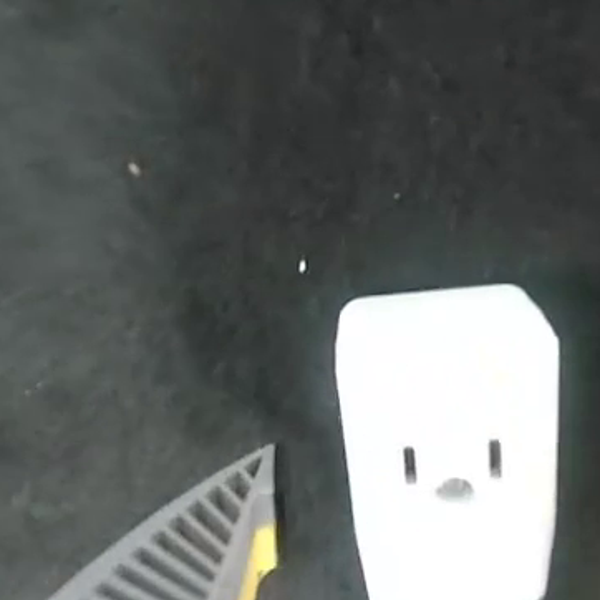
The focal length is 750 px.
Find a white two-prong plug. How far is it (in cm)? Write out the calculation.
Pixel: (445, 372)
Endpoints: (347, 464), (556, 464)
Apparent size = 556 − 347 = 209 px
Physical size ≈ 2.9 cm
Distance = focal length × physical size / apparent size = 750 × 2.9 / 209 = 10.4 cm
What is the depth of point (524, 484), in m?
0.106
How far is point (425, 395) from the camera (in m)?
0.101
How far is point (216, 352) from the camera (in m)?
0.126
